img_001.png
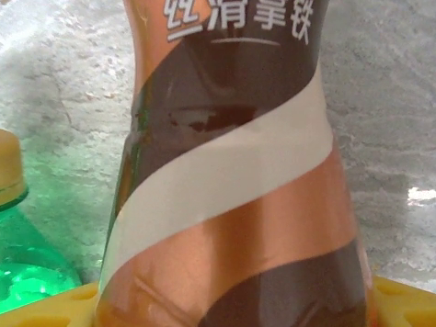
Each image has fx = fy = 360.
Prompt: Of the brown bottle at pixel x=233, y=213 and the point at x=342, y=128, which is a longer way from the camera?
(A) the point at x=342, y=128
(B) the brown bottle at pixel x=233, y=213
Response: A

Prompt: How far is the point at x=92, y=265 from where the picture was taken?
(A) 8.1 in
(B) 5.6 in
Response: B

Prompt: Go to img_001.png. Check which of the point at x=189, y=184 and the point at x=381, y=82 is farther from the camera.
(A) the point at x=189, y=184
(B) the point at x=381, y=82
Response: B

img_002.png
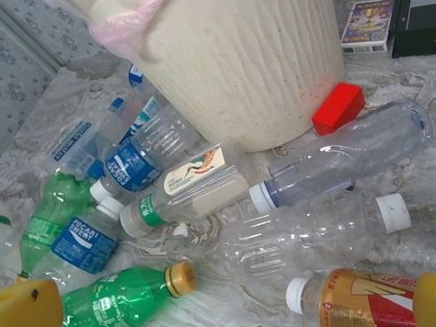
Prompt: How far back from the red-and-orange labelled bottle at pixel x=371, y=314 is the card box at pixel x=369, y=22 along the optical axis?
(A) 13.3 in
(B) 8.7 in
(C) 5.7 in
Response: B

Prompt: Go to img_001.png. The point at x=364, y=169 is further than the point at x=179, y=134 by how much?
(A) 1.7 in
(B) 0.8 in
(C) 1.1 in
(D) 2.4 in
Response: A

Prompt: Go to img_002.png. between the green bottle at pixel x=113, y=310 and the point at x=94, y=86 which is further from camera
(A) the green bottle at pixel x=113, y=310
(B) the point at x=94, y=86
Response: B

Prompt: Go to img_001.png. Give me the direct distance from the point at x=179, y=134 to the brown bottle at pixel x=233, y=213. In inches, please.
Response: 0.6 in

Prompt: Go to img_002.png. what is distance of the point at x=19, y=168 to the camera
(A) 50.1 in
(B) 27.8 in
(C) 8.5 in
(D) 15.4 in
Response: B

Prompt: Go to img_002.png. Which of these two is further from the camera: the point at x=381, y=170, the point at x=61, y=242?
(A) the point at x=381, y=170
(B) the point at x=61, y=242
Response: B

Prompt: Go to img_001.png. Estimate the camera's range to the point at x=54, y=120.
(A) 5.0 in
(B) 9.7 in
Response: A

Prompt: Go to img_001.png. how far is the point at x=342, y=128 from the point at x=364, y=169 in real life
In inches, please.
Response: 0.6 in

